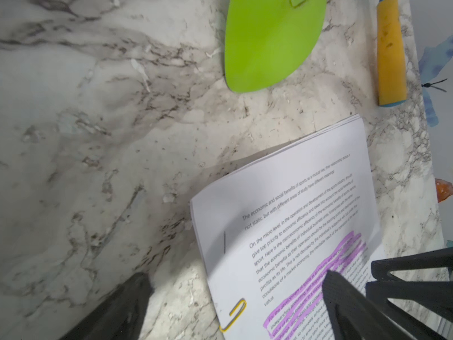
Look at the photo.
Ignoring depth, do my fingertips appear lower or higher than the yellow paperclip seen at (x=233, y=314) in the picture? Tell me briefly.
The fingertips are higher in the picture.
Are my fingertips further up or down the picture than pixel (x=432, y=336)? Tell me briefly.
The fingertips are further up in the picture.
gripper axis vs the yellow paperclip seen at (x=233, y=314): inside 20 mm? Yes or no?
no
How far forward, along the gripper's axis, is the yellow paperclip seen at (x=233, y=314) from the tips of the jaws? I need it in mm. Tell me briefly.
10 mm.
